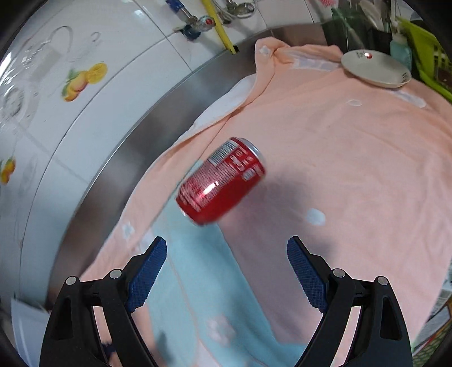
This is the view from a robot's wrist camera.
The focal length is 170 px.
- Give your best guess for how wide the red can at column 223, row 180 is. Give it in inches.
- Approximately 2.5 inches.
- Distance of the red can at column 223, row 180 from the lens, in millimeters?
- Approximately 188 millimeters.
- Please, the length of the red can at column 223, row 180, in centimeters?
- Approximately 11.0 centimeters.
